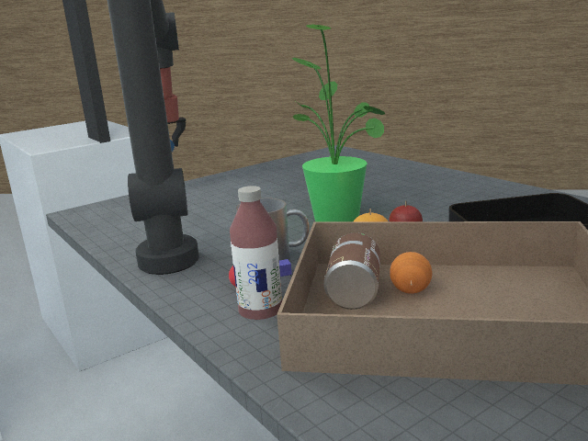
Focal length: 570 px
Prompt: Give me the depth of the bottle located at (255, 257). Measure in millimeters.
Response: Approx. 758 millimeters

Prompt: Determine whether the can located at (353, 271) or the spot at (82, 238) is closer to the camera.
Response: The can located at (353, 271)

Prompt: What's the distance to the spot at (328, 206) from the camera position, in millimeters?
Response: Approx. 1091 millimeters

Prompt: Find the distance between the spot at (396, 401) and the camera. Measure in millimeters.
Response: Approx. 608 millimeters

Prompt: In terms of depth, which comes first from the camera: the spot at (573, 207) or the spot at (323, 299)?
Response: The spot at (323, 299)

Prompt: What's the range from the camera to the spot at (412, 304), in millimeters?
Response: Approx. 795 millimeters

